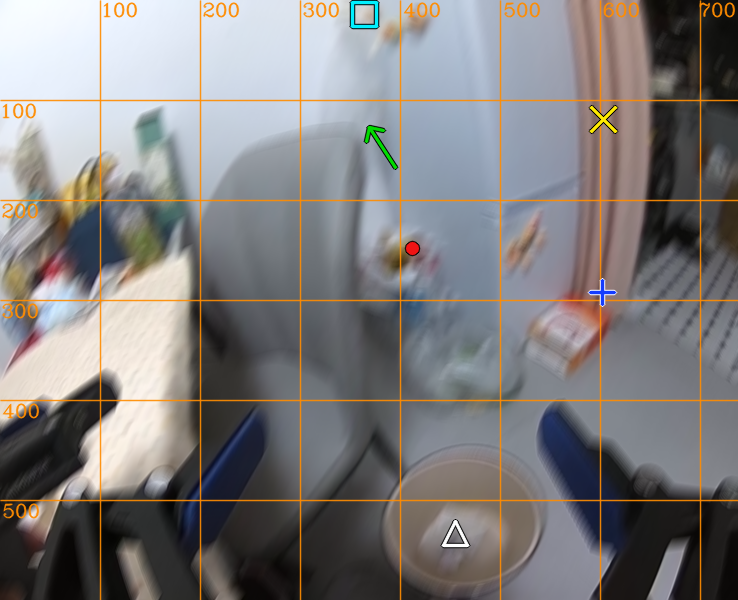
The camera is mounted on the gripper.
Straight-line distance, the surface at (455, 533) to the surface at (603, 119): 46.3in.
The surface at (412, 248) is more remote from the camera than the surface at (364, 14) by 16.5in.
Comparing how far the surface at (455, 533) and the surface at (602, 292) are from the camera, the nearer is the surface at (455, 533).
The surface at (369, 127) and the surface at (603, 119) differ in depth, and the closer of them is the surface at (603, 119).
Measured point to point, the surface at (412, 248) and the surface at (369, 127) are 17.9in apart.
